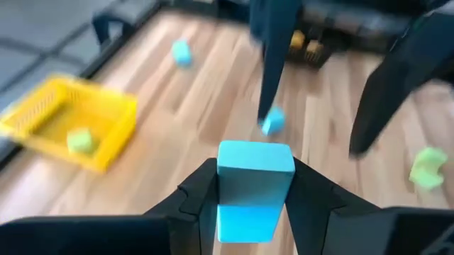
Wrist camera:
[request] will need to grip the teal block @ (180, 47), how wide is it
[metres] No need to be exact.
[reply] Somewhere near 0.04 m.
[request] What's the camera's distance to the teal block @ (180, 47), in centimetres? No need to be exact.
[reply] I'd say 52 cm.
